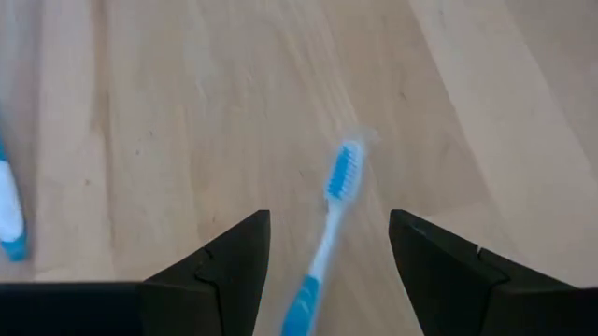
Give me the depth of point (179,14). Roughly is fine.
Maybe 19 centimetres.
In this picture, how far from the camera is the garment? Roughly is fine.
The camera can't see the garment from here.
